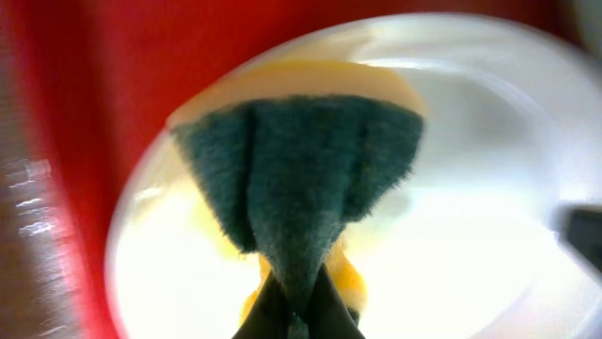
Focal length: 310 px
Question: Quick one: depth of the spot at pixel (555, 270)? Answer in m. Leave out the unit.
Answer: 0.135

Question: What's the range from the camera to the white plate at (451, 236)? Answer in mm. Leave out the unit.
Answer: 118

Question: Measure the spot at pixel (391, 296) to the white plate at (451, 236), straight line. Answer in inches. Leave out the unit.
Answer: 1.4

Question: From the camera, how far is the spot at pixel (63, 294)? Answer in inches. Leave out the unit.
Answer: 5.1

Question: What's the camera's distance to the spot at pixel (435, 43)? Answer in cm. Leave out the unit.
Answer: 9.0

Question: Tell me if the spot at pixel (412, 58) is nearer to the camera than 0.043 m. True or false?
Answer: False.

